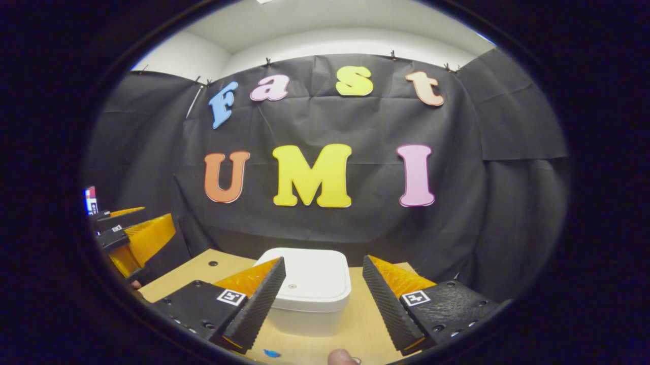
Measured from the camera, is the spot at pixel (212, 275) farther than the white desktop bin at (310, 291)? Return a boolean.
true
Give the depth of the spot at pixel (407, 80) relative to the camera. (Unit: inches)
about 23.2 inches
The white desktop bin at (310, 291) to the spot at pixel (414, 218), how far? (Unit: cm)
about 58.7 centimeters
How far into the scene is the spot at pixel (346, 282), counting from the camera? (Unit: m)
about 0.267 meters
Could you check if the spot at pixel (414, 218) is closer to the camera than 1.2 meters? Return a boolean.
true
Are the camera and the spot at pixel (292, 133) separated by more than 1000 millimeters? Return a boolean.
false
